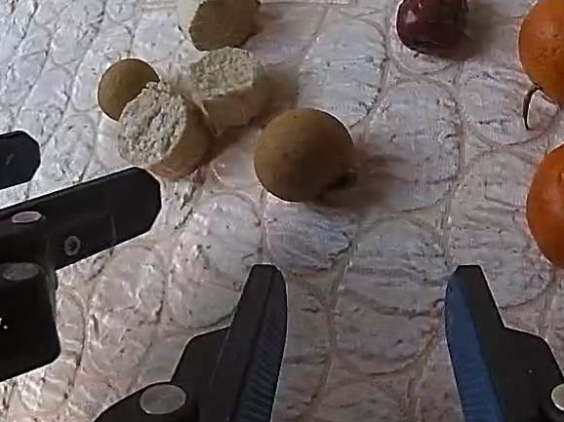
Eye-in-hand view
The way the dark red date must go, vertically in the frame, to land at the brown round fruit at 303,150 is down.
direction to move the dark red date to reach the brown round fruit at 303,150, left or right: left
